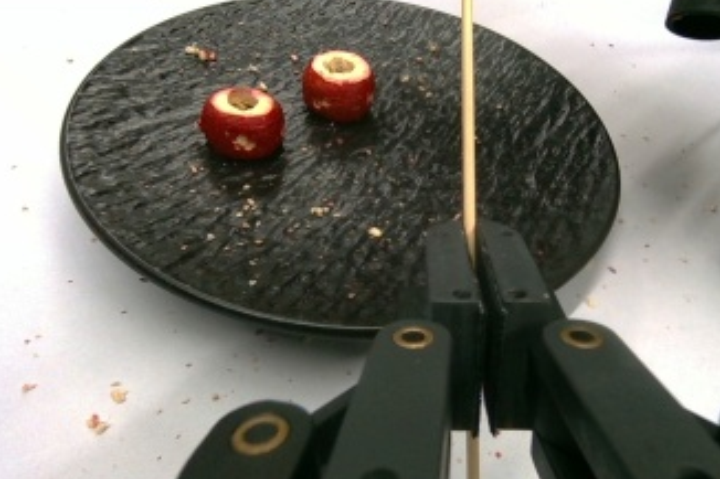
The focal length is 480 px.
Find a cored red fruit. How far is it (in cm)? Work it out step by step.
Pixel: (241, 120)
Edges: (199, 122), (283, 122)
Size in pixels = 283 - 199 = 84 px
True size ≈ 2.9 cm
Distance = focal length × true size / size in pixels = 480 × 2.9 / 84 = 16.6 cm
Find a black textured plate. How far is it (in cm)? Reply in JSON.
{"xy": [241, 232], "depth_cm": 15.0}
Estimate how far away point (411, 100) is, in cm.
22.6
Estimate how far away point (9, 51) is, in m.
0.218
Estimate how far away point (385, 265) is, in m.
0.151
